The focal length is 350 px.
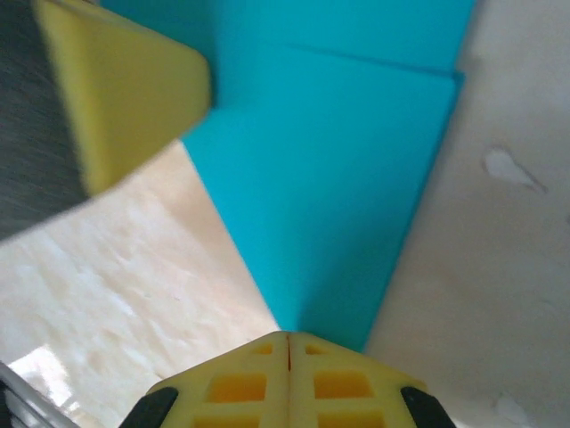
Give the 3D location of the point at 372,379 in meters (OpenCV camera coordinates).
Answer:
(0.017, 0.031, 0.067)

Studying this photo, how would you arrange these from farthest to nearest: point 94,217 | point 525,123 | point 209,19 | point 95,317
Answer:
1. point 95,317
2. point 94,217
3. point 209,19
4. point 525,123

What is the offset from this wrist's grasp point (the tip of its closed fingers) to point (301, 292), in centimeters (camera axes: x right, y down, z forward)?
(0.4, -1.5, 0.3)

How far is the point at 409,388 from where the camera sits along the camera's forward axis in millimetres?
64

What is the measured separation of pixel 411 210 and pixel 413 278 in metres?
0.017

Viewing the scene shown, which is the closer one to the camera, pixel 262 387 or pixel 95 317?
pixel 262 387

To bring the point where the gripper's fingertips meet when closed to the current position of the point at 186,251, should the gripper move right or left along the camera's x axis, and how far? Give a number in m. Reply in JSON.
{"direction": "left", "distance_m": 0.034}

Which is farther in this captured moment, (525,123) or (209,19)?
(209,19)

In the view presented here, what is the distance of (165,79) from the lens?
2.95 inches

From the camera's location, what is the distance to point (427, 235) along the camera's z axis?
77 millimetres

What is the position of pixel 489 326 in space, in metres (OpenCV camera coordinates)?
(0.045, 0.024, 0.076)

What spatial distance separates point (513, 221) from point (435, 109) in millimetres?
27

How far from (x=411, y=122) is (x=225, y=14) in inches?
2.04

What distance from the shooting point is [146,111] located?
0.073m

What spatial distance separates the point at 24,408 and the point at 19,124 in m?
0.287

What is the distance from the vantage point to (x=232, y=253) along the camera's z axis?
107mm

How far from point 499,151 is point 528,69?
1.4 cm

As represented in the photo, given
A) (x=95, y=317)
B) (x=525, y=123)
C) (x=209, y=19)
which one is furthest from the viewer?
(x=95, y=317)

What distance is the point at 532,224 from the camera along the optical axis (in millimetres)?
66

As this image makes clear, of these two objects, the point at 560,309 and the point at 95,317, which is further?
the point at 95,317

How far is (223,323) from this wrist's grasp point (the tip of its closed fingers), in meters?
0.033

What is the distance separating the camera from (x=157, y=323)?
13.8 cm

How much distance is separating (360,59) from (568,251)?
55mm

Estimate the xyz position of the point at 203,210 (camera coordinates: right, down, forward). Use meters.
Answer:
(-0.025, -0.002, 0.108)

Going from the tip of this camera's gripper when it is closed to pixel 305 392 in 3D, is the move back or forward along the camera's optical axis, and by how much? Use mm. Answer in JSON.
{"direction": "back", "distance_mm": 30}

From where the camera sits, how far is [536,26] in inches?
2.29

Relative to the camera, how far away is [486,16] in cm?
6.1
